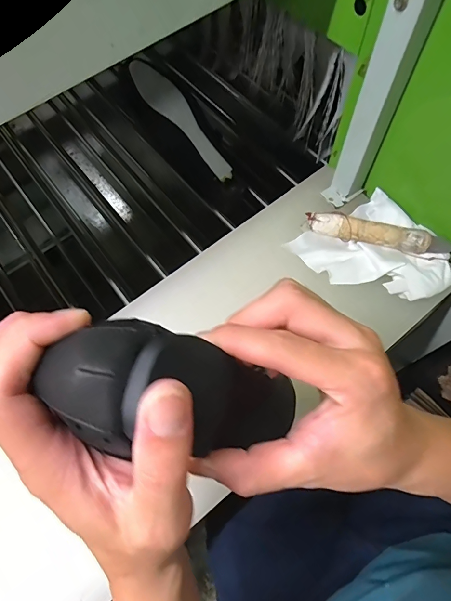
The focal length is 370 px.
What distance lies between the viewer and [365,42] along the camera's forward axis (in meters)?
0.373

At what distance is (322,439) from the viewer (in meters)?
0.198

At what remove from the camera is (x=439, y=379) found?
646 mm

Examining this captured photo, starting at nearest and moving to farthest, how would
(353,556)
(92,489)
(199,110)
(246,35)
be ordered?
(92,489), (353,556), (246,35), (199,110)

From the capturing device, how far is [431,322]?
23.74 inches

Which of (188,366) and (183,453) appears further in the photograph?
(188,366)

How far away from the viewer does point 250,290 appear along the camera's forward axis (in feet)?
1.523

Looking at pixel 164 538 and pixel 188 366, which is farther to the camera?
pixel 188 366

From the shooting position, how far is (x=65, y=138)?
948mm

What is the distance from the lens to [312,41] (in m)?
0.446

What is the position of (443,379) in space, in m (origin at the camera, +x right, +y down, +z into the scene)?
(0.377, 0.136, 0.640)

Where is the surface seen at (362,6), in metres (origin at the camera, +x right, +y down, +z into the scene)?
(0.130, -0.280, 0.351)

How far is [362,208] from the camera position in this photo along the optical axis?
48.3 cm

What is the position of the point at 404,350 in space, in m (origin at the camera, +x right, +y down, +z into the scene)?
(0.318, 0.088, 0.655)

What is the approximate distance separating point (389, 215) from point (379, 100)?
141 millimetres

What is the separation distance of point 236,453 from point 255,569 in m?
0.319

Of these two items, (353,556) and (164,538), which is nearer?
(164,538)

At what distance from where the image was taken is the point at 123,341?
0.513ft

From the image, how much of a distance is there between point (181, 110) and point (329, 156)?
233 millimetres

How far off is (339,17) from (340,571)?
0.580m

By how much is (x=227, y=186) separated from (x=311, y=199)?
132 mm

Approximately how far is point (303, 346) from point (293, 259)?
28.6 centimetres

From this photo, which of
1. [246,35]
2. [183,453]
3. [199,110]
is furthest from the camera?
[199,110]
